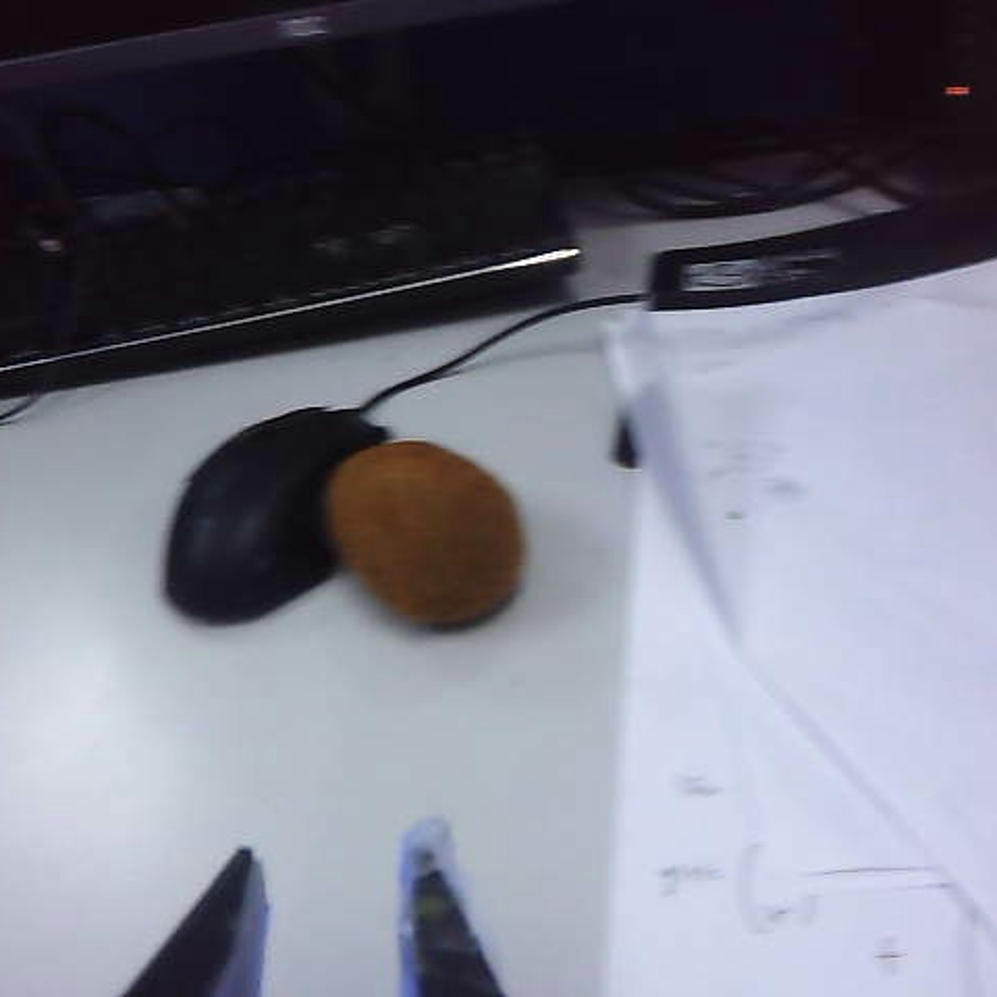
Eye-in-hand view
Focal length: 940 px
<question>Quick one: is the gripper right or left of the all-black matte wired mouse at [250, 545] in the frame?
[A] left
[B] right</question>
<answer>B</answer>
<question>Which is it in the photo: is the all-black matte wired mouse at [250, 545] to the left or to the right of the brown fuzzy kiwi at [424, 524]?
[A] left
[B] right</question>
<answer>A</answer>
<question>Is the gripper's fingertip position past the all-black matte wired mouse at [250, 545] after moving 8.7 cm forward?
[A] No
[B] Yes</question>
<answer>A</answer>
